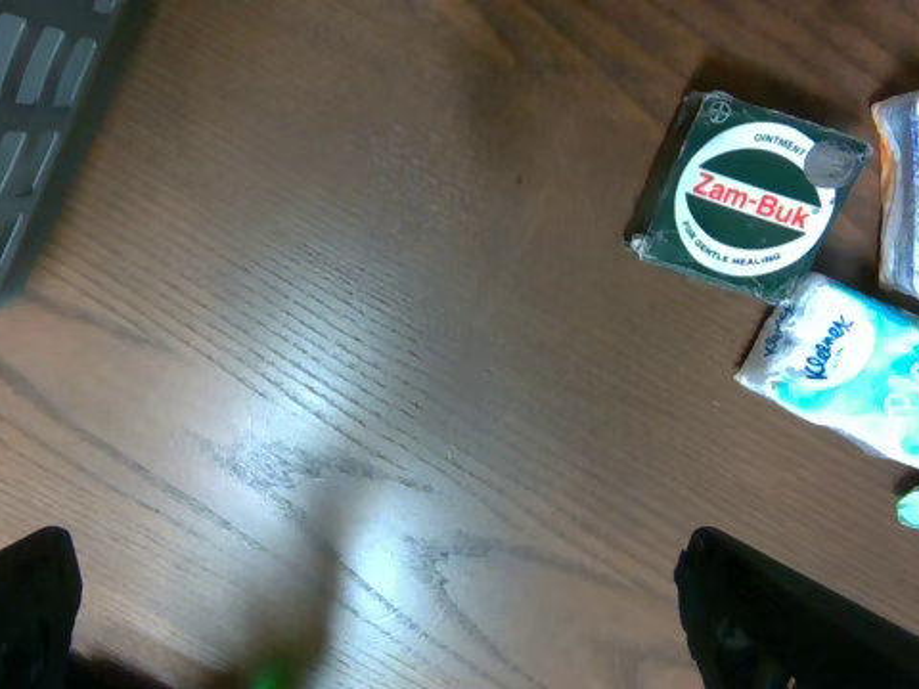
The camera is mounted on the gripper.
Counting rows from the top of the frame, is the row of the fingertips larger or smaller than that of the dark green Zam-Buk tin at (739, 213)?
Larger.
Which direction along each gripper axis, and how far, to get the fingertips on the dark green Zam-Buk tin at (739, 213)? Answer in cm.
13.7 cm right, then 1.5 cm up, then 15.8 cm forward.
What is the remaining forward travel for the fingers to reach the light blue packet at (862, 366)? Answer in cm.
About 13.5 cm.
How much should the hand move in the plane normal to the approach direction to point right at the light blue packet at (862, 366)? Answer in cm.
18.6 cm right, then 3.7 cm down.
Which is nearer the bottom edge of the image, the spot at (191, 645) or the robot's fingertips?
The spot at (191, 645).
